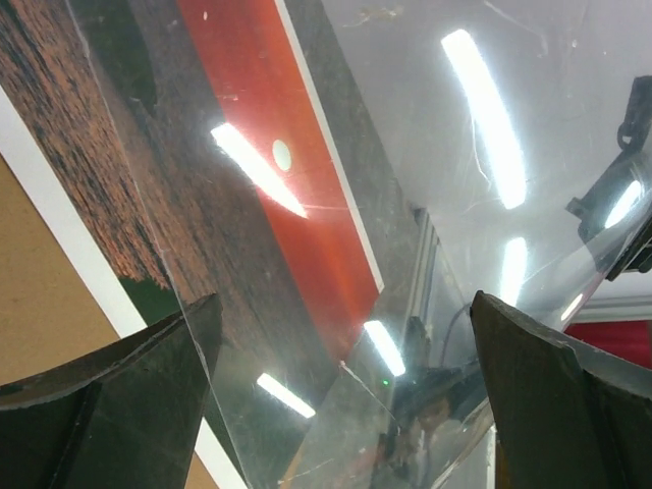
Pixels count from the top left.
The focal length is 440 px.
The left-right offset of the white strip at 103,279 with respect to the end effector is 12.1 cm left.
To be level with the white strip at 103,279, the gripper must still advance 4.5 cm.
